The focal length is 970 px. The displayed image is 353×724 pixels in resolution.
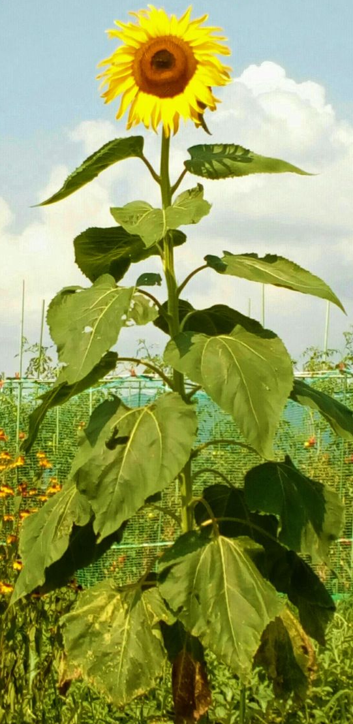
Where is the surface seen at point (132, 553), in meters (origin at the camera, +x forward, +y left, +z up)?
(6.64, 0.30, -1.31)

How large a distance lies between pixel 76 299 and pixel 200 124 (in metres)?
0.57

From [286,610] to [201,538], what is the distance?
0.57 meters

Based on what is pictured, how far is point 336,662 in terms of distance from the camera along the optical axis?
3953 mm

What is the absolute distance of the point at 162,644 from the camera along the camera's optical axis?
261 cm

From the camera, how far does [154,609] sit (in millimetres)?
2514

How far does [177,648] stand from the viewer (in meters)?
2.59

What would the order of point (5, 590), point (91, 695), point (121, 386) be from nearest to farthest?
point (5, 590)
point (91, 695)
point (121, 386)

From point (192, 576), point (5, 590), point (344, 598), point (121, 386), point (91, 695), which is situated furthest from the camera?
point (121, 386)

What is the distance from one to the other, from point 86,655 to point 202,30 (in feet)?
5.28

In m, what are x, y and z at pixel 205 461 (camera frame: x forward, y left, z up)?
(7.04, -0.21, -0.72)

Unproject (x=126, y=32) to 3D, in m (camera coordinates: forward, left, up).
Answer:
(2.43, 0.12, 0.83)

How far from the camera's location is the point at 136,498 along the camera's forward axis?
220cm

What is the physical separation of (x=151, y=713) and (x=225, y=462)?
3.43 meters

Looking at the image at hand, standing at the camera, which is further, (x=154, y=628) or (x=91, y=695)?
(x=91, y=695)

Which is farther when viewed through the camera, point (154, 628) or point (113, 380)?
point (113, 380)

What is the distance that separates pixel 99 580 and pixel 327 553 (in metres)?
4.30

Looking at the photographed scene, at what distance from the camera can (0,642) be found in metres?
3.38

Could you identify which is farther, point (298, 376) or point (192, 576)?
point (298, 376)

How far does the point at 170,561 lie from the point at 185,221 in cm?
83

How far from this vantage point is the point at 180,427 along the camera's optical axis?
2.28 m

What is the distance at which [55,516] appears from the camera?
2593mm

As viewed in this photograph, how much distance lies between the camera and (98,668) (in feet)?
8.03
